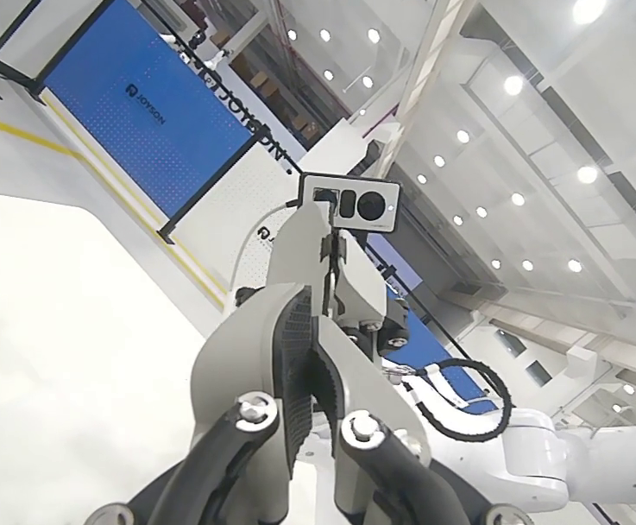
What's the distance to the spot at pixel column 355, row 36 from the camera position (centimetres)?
roughly 538.6 centimetres
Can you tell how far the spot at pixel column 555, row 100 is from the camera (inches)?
roughly 158.6 inches
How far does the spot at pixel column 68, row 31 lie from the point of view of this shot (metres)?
roughly 3.061 metres
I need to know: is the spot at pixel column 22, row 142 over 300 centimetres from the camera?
no
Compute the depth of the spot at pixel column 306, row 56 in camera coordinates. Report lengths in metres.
roughly 6.186 metres
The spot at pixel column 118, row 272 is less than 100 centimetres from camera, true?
yes
